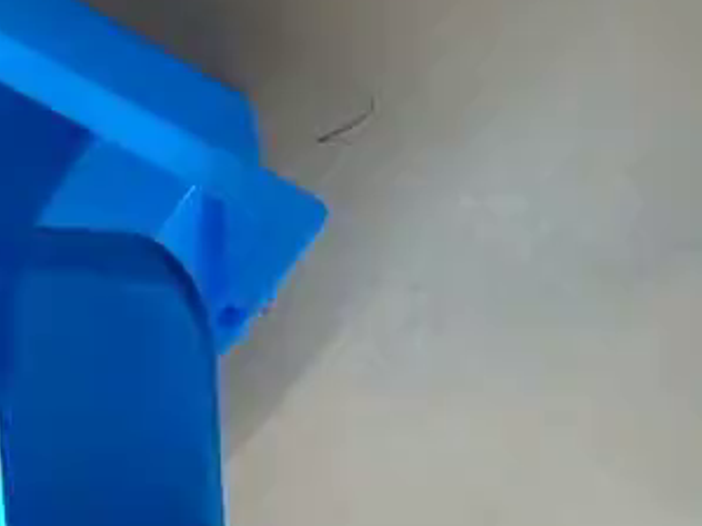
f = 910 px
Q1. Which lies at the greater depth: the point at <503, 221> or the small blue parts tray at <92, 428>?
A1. point at <503, 221>

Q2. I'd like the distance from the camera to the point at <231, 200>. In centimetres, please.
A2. 20.2

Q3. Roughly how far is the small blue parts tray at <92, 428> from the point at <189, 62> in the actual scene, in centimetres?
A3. 14.1

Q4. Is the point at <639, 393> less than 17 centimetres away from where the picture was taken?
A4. no

